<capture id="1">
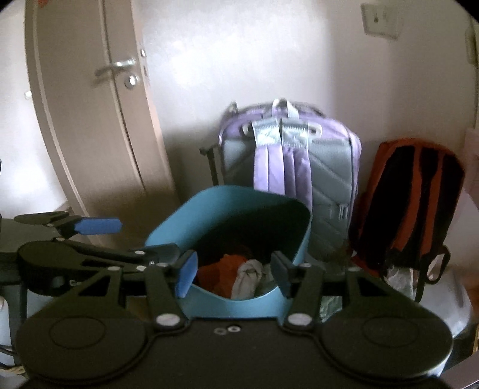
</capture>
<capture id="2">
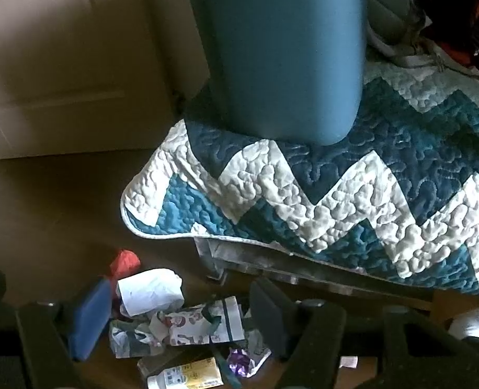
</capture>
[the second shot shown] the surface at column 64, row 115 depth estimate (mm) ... 1110
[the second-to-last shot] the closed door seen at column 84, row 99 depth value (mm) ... 666
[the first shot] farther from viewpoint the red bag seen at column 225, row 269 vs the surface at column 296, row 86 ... surface at column 296, row 86
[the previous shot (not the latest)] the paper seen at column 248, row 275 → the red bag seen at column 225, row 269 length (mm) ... 46
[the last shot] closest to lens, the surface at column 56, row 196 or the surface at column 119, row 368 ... surface at column 119, row 368
